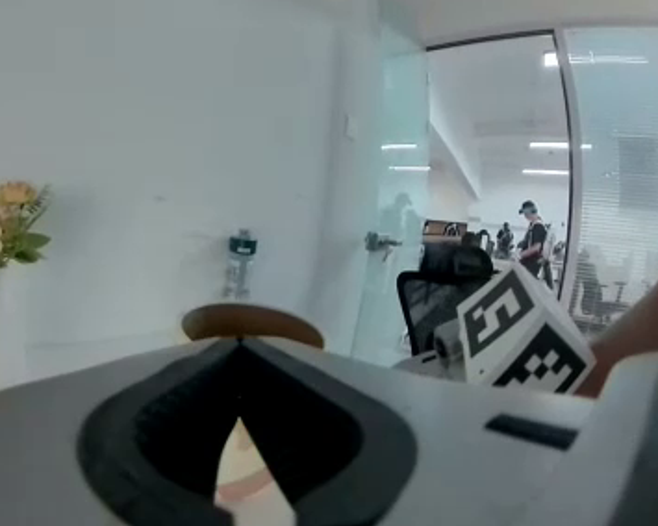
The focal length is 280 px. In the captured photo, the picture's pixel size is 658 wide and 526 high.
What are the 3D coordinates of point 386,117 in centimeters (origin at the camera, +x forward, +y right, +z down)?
(126.6, 30.7, -67.5)

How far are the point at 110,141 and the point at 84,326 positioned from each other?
37.1 cm

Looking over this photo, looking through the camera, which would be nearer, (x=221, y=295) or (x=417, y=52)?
(x=221, y=295)

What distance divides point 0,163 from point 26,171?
4.6 centimetres

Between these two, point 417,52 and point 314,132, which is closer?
point 314,132

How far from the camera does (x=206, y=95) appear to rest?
1.675 ft

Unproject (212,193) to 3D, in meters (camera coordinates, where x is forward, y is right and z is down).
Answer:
(0.589, -0.264, -0.157)

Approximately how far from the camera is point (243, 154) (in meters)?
0.641

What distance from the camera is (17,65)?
184mm

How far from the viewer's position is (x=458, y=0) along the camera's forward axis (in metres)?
1.317

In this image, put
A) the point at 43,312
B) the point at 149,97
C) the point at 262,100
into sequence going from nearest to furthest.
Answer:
the point at 43,312, the point at 149,97, the point at 262,100

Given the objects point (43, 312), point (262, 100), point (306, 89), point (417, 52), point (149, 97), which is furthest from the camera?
point (417, 52)

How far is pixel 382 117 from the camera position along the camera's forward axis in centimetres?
123.5

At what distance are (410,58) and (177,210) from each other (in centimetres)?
175.9

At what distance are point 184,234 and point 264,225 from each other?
24.8 cm

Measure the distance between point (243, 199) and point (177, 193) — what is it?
0.629ft

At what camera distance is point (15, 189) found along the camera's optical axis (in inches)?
7.39

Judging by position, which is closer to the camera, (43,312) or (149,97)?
(43,312)

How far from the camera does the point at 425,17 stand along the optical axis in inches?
57.62

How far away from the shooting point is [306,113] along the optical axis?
81.2 cm

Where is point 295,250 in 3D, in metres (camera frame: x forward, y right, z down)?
(0.898, -0.104, -0.037)

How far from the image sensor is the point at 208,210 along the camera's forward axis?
0.592 metres

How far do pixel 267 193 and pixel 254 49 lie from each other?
406mm
